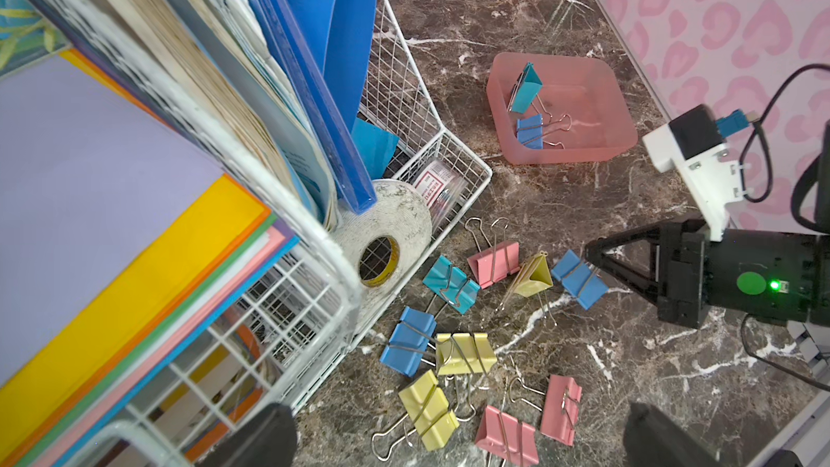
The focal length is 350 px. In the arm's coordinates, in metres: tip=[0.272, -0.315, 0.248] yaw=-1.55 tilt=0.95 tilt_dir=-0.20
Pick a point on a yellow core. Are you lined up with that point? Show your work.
Yellow core: pixel (391, 265)
Spot straight below the gripper: (379, 409)
Offset right in the picture ≈ -0.004 m
Offset up in the picture ≈ 0.104 m
Picture right, in the arm's axes = (cos(yaw), sin(yaw)) = (cos(-1.55), sin(-1.55)) = (0.021, -1.000)
Picture up, in the arm's axes = (-sin(yaw), cos(yaw)) = (1.000, 0.021)
Move = offset right * picture right + offset up * picture up = -0.004 * (0.021, -1.000) + 0.104 * (1.000, 0.021) = (0.104, 0.006) m
Target = tip + move = (0.272, -0.315) + (0.104, 0.006) = (0.376, -0.309) m
Length of the move = sqrt(0.104^2 + 0.006^2) = 0.104 m
Lined up (within 0.02 m)? 0.104 >= 0.02, so no
